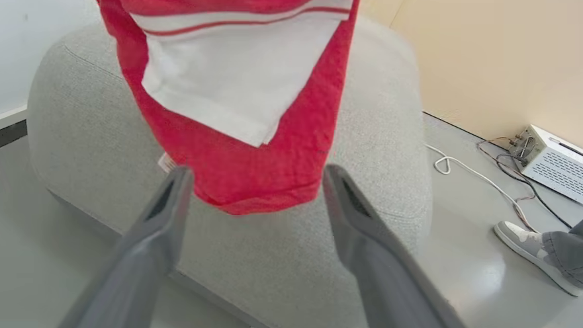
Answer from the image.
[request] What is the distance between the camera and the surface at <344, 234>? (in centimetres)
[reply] The surface at <344, 234> appears at a camera distance of 8.9 centimetres.
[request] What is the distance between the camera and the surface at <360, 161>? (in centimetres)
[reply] The surface at <360, 161> appears at a camera distance of 37.7 centimetres.
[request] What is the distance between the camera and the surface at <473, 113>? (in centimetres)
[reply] The surface at <473, 113> appears at a camera distance of 165.6 centimetres.
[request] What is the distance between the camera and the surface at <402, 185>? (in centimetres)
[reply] The surface at <402, 185> appears at a camera distance of 38.9 centimetres.
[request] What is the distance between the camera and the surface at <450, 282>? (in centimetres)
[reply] The surface at <450, 282> appears at a camera distance of 81.7 centimetres.
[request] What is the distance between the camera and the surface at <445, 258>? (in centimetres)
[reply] The surface at <445, 258> appears at a camera distance of 88.4 centimetres.
